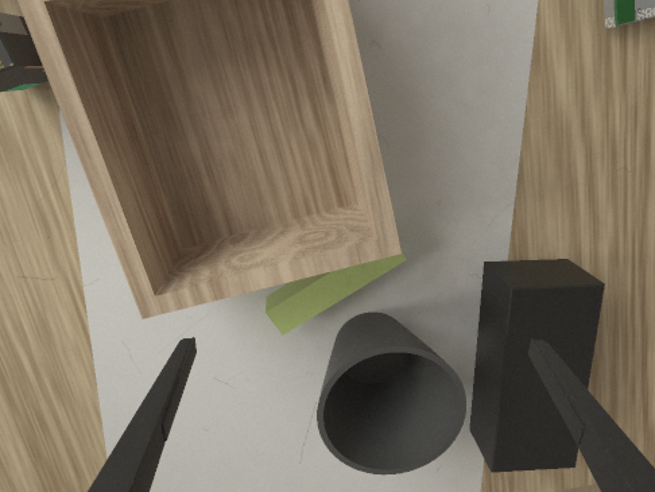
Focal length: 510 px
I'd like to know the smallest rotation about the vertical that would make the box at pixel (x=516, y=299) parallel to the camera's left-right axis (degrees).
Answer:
90
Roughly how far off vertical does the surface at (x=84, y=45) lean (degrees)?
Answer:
0
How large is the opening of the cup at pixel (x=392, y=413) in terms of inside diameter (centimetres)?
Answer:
6
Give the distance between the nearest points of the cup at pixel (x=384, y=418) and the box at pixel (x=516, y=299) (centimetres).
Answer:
3
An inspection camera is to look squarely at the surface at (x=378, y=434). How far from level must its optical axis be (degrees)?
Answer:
13
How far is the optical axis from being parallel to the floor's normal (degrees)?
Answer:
20
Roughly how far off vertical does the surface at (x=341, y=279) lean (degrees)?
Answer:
90
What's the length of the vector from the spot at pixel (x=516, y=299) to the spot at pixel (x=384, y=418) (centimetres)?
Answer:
9
